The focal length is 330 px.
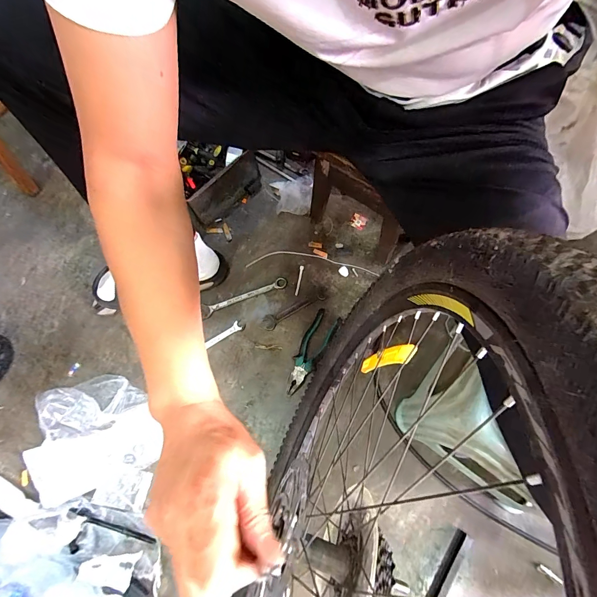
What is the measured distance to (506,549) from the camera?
59.9 cm

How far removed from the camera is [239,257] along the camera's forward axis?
79.2 cm

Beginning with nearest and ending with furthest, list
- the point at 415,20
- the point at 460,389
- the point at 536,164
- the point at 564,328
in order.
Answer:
the point at 564,328 → the point at 415,20 → the point at 536,164 → the point at 460,389

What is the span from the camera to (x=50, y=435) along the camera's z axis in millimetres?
636

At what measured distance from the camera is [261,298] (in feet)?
2.48

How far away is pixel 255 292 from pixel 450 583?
0.65 meters

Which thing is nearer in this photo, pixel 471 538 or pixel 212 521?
pixel 212 521

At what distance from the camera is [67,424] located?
66.9 centimetres

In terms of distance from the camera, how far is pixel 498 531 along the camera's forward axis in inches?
23.89

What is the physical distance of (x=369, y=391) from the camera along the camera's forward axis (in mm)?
688

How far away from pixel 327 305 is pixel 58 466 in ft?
1.96

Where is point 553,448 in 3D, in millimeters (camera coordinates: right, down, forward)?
(104, 61, 135)

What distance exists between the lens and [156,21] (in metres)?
0.23

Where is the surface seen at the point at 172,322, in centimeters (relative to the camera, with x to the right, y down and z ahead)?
(-10.9, 2.1, 28.7)

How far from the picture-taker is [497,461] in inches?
17.86

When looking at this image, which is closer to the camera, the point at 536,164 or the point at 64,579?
the point at 536,164

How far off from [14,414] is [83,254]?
378mm

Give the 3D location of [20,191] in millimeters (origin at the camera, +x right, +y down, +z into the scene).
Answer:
(-733, -283, 872)

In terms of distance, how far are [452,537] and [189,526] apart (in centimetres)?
61.0

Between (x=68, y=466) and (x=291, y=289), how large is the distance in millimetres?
548

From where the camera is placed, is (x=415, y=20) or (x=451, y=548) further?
(x=451, y=548)

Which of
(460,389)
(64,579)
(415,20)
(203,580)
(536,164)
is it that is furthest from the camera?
(64,579)
